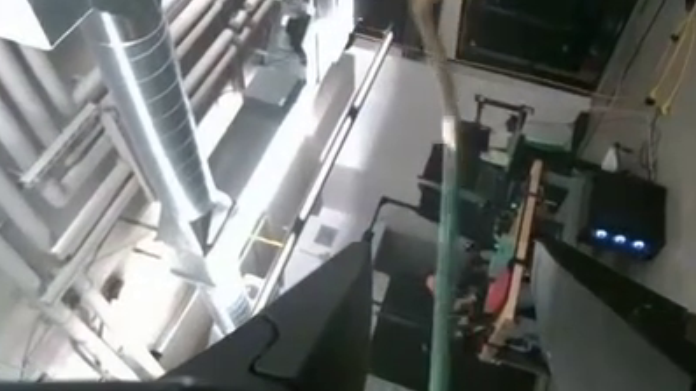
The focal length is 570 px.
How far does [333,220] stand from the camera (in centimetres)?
494.5

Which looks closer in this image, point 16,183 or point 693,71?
point 16,183

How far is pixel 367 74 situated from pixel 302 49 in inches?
36.74

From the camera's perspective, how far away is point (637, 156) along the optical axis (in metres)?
4.40

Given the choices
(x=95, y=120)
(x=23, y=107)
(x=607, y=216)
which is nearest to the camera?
(x=23, y=107)

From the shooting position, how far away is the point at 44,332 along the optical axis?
3.35m

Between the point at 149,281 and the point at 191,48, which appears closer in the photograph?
the point at 191,48

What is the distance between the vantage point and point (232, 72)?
431.0 centimetres

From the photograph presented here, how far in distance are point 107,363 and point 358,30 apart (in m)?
3.64

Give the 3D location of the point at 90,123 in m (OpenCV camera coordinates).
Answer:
(-1.390, -0.395, 3.220)

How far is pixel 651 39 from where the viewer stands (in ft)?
16.00

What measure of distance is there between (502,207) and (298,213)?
1674 mm

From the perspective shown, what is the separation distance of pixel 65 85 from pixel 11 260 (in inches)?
35.09

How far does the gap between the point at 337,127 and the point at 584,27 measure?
8.491 feet

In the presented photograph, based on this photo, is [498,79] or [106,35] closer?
[106,35]

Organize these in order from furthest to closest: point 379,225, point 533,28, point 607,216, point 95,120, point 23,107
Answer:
point 533,28 → point 379,225 → point 607,216 → point 95,120 → point 23,107

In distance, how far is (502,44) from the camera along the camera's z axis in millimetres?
5477

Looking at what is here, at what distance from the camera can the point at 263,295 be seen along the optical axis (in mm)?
4567

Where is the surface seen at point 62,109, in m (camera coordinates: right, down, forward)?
(-1.438, -0.440, 3.011)

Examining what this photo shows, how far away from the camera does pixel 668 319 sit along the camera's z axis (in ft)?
0.23

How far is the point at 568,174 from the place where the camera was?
13.611ft

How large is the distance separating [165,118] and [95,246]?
1070 mm

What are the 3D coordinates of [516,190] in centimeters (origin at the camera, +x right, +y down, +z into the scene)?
(138.7, -4.3, 455.0)
